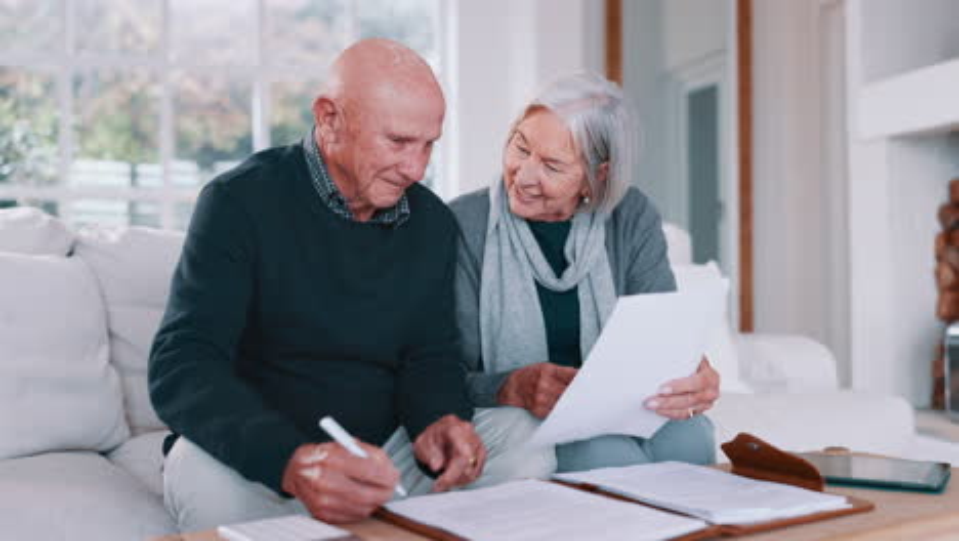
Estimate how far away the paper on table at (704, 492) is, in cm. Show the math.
Opposite edges: (555, 476), (850, 505)
True size ≈ 33.0 cm
Size in the image = √((850 − 555)² + (505 − 476)²) = 296 px
Focal length ≈ 990 px
Depth = focal length × true size / size in the image = 990 × 33.0 / 296 = 110.4 cm
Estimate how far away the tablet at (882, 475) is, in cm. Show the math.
Opposite edges: (799, 456), (950, 470)
True size ≈ 19.4 cm
Size in the image = √((950 − 799)² + (470 − 456)²) = 152 px
Depth = focal length × true size / size in the image = 990 × 19.4 / 152 = 126.4 cm
